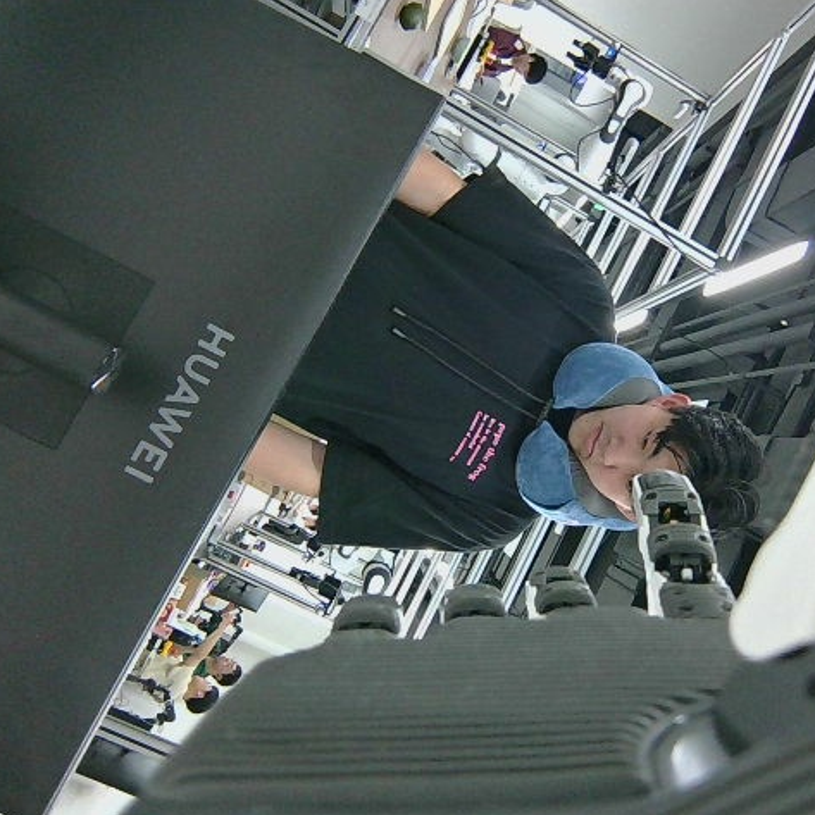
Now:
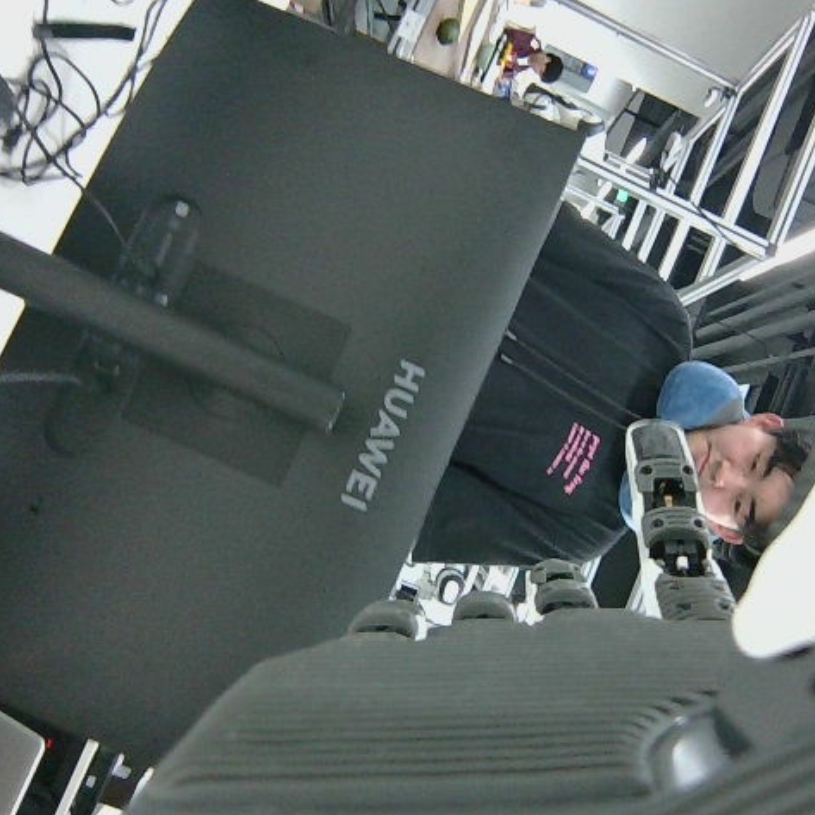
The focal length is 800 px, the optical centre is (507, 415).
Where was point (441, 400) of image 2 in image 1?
[252, 368]
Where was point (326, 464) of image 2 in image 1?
[111, 431]
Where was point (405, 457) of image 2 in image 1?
[203, 428]
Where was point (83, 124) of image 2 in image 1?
out of view
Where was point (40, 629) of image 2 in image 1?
out of view
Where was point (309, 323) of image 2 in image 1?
[108, 273]
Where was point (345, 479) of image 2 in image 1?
[131, 449]
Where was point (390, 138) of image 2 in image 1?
[220, 80]
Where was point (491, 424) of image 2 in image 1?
[390, 414]
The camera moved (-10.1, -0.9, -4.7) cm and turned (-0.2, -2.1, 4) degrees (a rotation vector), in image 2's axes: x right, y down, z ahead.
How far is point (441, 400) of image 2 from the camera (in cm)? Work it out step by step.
Match in image 1: (252, 368)
Lens distortion: small
With the camera's turn undone = (252, 368) rotated by (0.2, 2.1, -4) degrees = (281, 382)
Shift in x = 281 - 441 = -160 px
Pixels from centre = 281 - 507 = -226 px
Depth = (focal length * move right - pixels from centre * move ahead) / shift = (800 * (-10.1) - (-226) * (-4.7)) / (-160) = (-8080 - 1062.2) / (-160) = -9142.2 / (-160) = 57.1 cm
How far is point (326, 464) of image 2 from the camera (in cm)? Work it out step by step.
Match in image 1: (111, 431)
Lens distortion: small
With the camera's turn undone = (111, 431) rotated by (0.2, 2.1, -4) degrees = (149, 454)
Shift in x = 149 - 326 = -177 px
Pixels from centre = 149 - 507 = -358 px
Depth = (focal length * move right - pixels from centre * move ahead) / shift = (800 * (-10.1) - (-358) * (-4.7)) / (-177) = (-8080 - 1682.6) / (-177) = -9762.6 / (-177) = 55.2 cm
